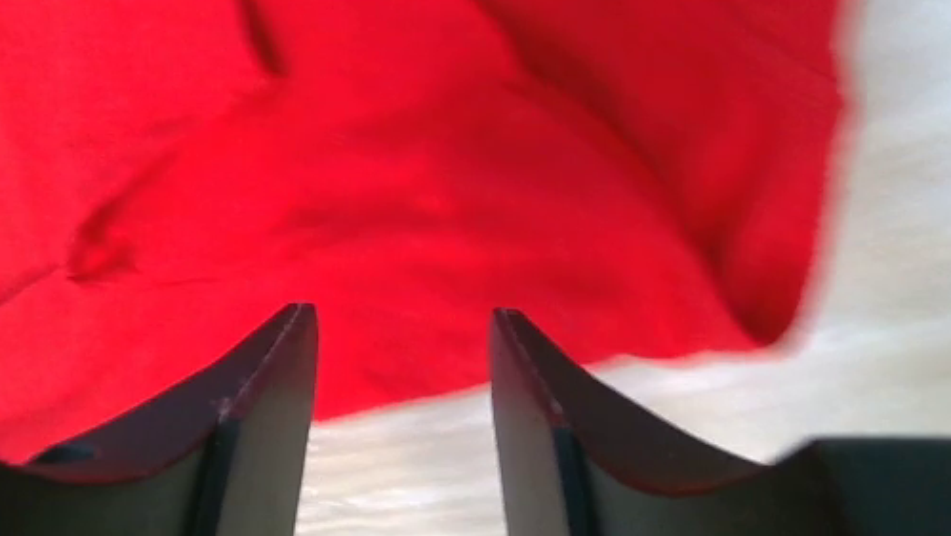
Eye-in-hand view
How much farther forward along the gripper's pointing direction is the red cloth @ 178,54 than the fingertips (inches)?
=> About 4.6 inches along the axis.
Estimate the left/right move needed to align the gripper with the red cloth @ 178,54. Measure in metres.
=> Something like 0.074 metres left.
